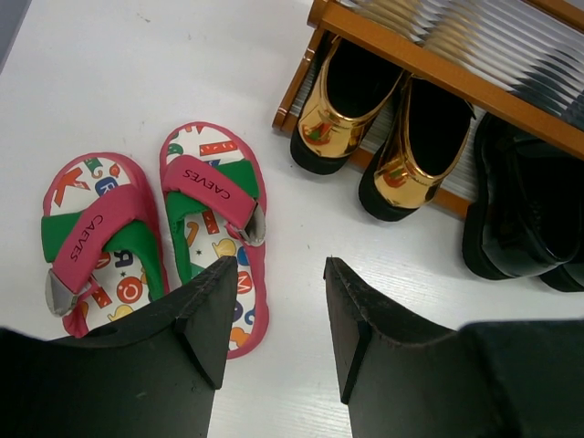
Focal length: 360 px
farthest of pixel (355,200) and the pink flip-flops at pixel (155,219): pixel (355,200)
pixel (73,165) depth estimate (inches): 14
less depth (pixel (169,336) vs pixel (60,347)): pixel (60,347)
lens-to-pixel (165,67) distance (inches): 17
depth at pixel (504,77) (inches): 18
